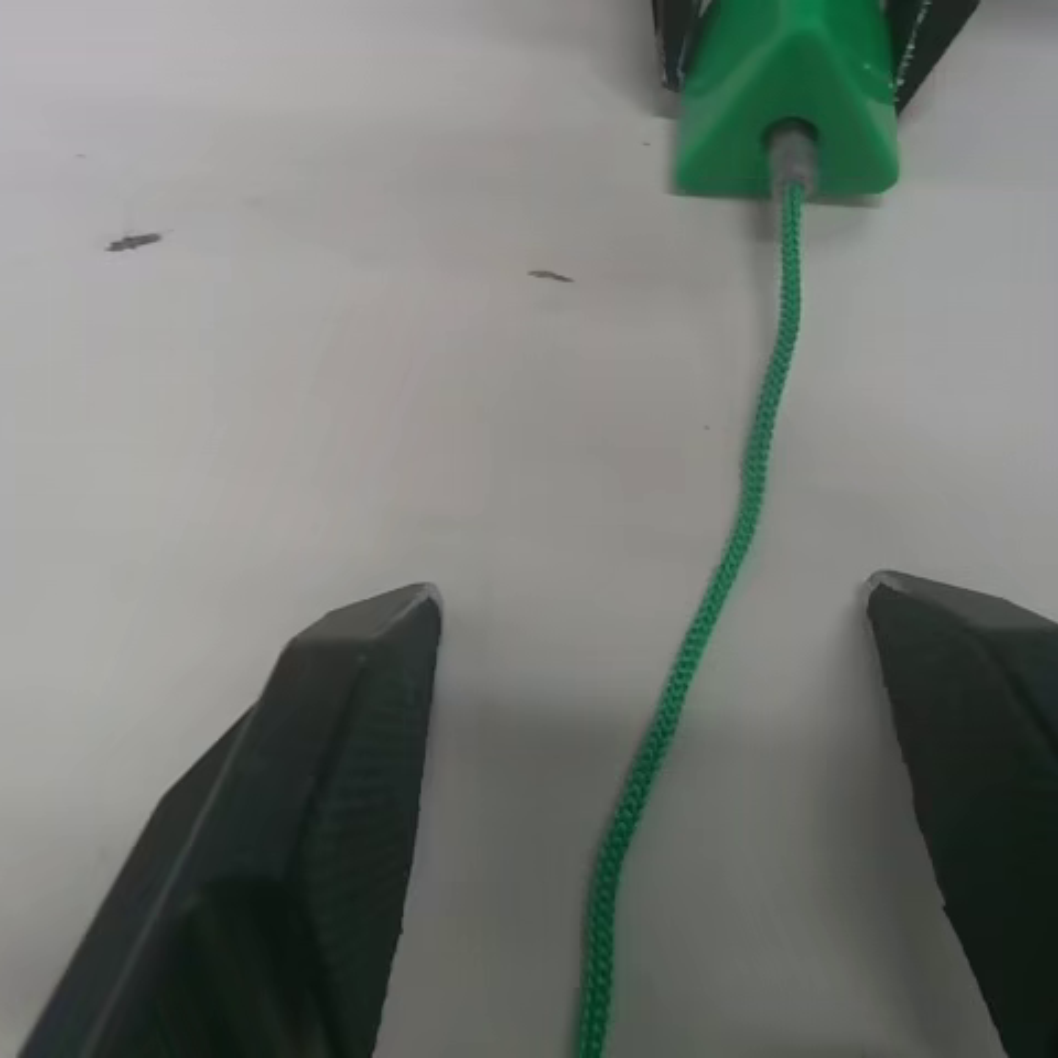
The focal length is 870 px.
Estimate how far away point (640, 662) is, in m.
0.102
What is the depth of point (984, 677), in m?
0.070
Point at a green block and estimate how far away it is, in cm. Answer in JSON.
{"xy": [779, 60], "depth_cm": 11.1}
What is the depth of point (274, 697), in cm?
6.8
